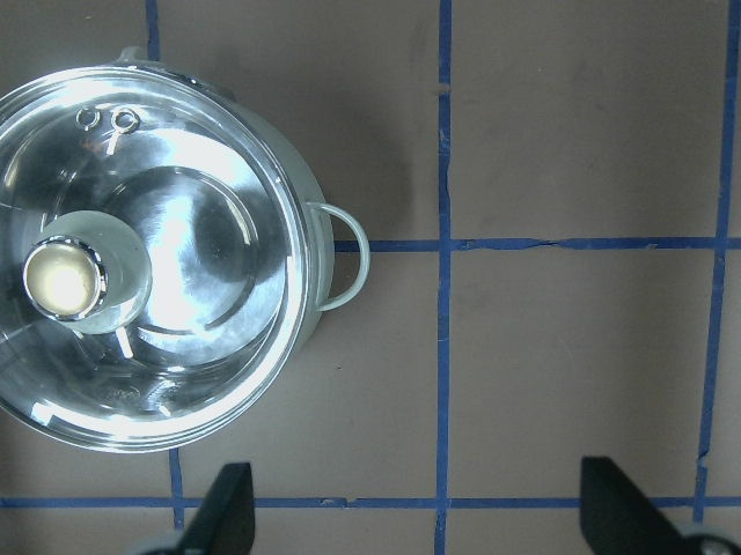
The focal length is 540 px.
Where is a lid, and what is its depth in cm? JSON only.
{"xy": [122, 141], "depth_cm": 38.5}
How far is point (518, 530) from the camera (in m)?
0.49
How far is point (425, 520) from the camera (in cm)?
48.8
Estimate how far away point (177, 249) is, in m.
0.41
